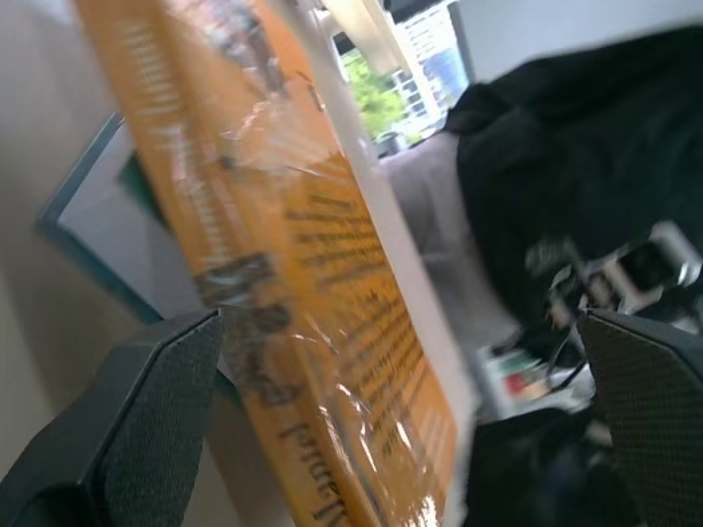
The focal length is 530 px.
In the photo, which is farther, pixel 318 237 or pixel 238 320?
pixel 318 237

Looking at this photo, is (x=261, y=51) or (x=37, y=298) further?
(x=261, y=51)

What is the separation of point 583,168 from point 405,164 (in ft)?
0.951

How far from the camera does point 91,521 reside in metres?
0.057

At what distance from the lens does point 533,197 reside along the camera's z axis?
2.718 ft

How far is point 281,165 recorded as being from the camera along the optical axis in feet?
0.568

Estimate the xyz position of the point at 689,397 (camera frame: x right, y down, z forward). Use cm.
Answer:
(4.6, 1.8, 7.0)

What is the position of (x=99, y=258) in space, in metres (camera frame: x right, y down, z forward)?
(-0.077, -0.001, 0.158)

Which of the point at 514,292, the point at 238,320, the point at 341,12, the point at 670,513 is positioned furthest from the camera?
the point at 514,292

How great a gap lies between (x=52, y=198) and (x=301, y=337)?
3.24 inches

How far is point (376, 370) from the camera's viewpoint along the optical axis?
0.193 m

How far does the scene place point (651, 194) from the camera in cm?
82.8

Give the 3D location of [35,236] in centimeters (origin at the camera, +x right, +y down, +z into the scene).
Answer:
(-8.5, -0.7, 13.9)

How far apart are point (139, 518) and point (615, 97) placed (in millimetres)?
955

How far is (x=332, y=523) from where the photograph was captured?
0.131 m

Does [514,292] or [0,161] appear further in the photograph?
[514,292]

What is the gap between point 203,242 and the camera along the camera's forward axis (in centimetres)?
12.8

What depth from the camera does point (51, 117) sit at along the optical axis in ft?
0.528

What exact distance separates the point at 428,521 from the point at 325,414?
0.239ft

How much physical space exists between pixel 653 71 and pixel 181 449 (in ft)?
3.237

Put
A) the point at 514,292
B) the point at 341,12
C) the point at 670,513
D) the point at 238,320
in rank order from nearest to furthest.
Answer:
the point at 670,513 < the point at 238,320 < the point at 341,12 < the point at 514,292

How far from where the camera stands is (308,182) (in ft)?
0.634

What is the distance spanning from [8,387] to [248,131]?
0.093 metres
